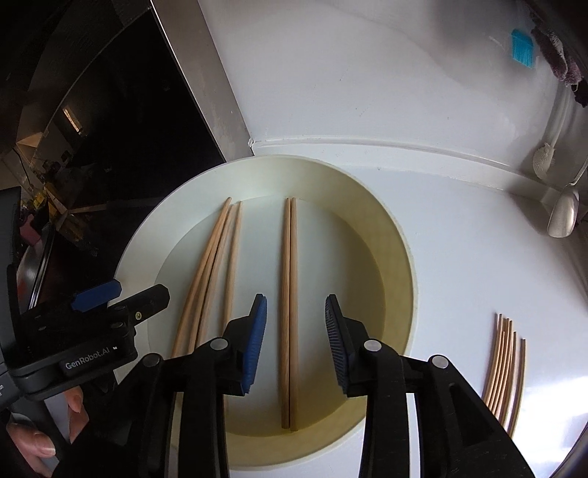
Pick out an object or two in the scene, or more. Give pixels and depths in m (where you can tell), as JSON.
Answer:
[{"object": "round white plate", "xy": [146, 239], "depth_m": 0.228}, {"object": "white slotted utensil", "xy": [543, 157]}]

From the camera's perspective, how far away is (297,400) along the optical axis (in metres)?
0.156

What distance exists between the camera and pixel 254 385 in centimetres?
16.9

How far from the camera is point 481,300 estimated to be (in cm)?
18.3

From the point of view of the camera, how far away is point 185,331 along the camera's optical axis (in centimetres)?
19.9

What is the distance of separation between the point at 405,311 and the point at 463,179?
0.880 feet

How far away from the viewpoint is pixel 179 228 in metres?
0.262

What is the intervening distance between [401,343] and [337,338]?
0.222 ft

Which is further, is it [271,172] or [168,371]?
[271,172]

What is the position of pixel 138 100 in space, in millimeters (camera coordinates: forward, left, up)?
(178, 190, 181)

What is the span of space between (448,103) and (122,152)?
47.9 cm

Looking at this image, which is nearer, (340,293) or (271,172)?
(340,293)

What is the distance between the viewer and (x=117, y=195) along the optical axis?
0.379 meters

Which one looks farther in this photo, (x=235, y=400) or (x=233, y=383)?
(x=235, y=400)

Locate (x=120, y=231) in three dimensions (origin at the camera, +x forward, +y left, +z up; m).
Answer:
(0.365, 0.361, 0.039)

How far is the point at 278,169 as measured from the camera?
0.772 feet

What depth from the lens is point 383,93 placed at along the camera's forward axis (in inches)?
8.35

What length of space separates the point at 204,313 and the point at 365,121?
30.2 cm
